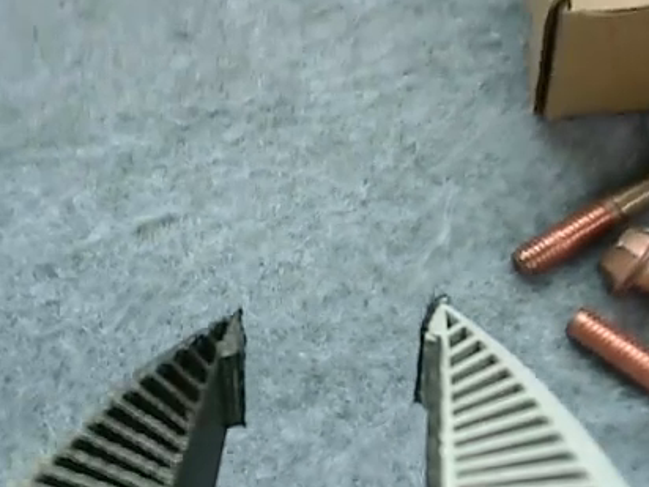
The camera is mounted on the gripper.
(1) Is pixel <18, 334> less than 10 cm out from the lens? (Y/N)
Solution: N
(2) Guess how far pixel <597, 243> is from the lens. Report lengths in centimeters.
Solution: about 20.3 cm
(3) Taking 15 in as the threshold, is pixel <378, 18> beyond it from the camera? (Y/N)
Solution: N
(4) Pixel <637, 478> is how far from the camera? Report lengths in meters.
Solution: about 0.181 m
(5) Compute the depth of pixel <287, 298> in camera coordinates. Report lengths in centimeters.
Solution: about 21.3 cm
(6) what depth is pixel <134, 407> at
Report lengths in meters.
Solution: about 0.106 m
